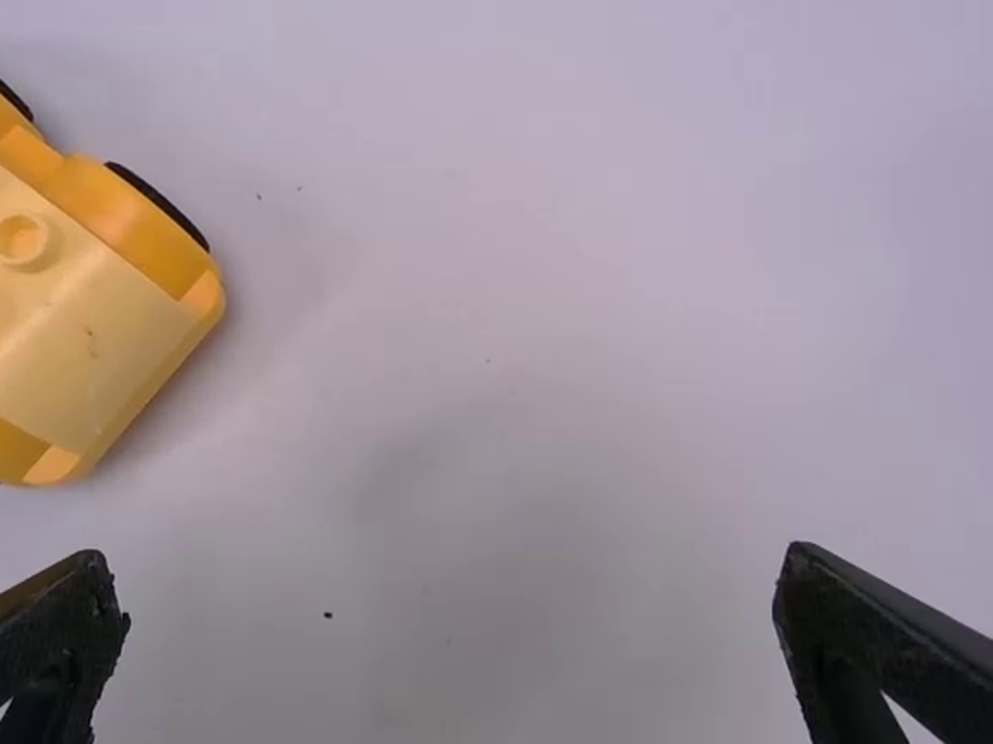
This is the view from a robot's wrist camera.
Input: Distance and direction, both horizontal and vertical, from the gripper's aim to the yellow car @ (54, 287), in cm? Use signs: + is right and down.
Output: -6.6, -3.1
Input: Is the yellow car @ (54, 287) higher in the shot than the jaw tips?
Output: yes
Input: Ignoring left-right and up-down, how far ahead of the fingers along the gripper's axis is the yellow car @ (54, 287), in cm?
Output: 3.4
